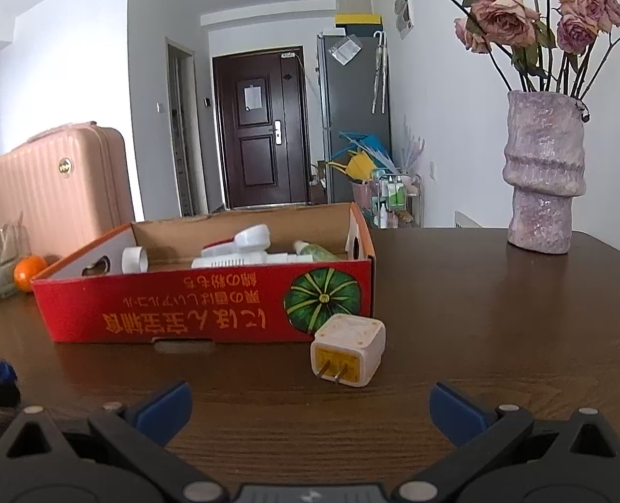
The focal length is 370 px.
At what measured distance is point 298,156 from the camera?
4.725m

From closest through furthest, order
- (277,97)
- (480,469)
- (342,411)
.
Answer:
(480,469) < (342,411) < (277,97)

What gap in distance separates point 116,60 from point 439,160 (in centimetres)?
246.8

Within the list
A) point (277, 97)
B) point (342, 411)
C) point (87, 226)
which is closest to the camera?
point (342, 411)

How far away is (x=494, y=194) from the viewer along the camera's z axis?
1107mm

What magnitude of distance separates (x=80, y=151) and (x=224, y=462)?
0.507m

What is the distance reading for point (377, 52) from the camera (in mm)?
2693

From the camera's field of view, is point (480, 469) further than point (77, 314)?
No

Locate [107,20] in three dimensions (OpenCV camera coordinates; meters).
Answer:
(-1.604, -1.928, 2.189)

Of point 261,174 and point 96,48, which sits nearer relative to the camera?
point 96,48

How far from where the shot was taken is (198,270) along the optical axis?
273mm

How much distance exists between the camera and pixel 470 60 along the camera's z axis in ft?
3.748

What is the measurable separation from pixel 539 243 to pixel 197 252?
0.505 metres

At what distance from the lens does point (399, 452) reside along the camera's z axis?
0.176 meters

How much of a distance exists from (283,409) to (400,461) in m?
0.084

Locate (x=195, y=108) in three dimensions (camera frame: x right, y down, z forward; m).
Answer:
(-1.298, -1.680, 3.875)

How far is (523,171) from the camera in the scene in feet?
1.509

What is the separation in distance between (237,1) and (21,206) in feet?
14.036

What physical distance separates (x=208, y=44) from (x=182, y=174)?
209.4 cm

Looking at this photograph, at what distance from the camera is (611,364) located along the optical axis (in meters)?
0.217

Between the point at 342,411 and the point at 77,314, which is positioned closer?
the point at 342,411

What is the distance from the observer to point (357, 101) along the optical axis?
9.386 feet

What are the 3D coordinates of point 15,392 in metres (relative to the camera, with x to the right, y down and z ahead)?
(-0.221, 0.096, 0.192)
